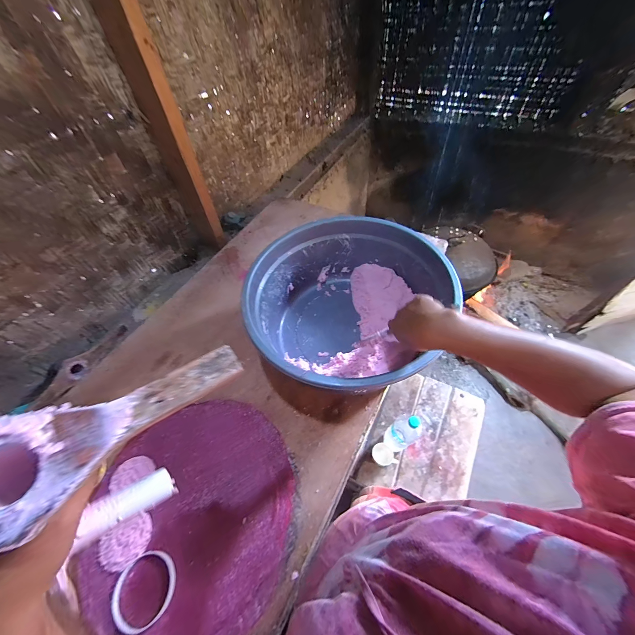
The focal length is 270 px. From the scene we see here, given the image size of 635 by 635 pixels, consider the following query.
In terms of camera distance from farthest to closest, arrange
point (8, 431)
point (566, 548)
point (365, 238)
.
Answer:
point (365, 238) > point (566, 548) > point (8, 431)

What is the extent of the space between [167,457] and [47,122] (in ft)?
2.42

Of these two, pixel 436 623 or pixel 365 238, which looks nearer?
pixel 436 623

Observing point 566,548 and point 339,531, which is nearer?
point 566,548

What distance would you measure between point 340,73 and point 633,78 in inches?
51.98

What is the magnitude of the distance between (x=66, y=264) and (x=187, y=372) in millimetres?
761

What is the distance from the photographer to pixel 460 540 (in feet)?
0.83

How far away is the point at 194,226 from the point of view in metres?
0.95

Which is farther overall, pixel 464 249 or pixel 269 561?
pixel 464 249

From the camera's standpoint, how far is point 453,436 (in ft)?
3.56

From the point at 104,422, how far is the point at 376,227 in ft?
1.95

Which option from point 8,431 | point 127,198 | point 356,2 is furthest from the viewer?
point 356,2

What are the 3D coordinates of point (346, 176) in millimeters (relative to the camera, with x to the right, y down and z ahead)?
(177, -855, 1617)

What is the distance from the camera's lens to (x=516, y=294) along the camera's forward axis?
1774mm

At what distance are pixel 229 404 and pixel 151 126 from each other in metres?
0.74

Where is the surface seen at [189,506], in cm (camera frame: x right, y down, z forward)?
(-23.0, 34.0, 47.9)

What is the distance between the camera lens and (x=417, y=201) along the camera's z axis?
170.7 cm

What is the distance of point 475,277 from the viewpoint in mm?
1455

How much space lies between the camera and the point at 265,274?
601mm

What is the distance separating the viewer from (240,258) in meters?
0.86

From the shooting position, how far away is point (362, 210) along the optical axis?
6.703 feet

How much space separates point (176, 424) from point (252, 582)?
0.30m

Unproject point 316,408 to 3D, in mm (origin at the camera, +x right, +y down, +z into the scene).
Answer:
(-1, 195, 571)
